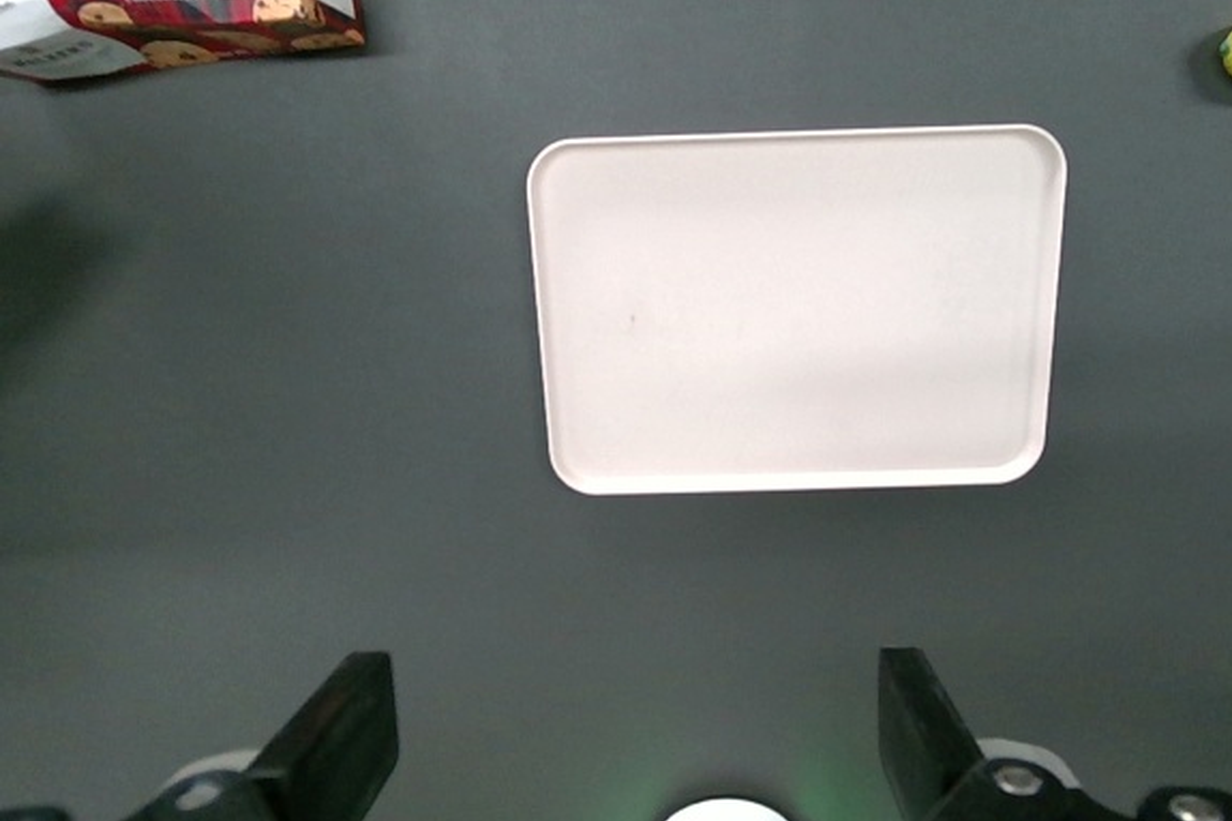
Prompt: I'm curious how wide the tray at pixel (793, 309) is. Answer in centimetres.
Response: 25.4 cm

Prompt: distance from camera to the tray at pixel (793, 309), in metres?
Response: Maybe 0.581 m.

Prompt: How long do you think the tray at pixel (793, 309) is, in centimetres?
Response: Around 35.9 cm long.

